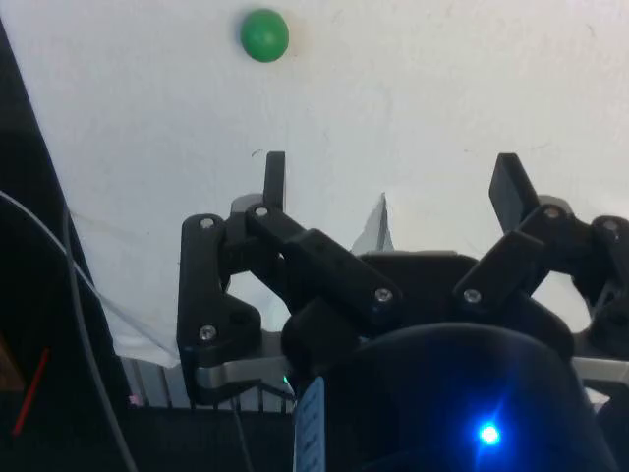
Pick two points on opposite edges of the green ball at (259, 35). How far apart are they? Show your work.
Actual span ≈ 4.0 cm
Edges: (241, 35), (288, 35)
Span in the image = 288 - 241 = 47 px
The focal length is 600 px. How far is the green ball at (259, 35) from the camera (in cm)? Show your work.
Distance from the camera = focal length × actual span / span in the image = 600 × 4.0 / 47 = 51.1 cm
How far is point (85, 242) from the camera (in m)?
0.752
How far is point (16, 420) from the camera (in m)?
1.088
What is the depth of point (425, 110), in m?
0.599
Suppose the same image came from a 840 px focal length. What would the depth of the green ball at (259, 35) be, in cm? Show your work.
Distance from the camera = focal length × actual span / span in the image = 840 × 4.0 / 47 = 71.5 cm
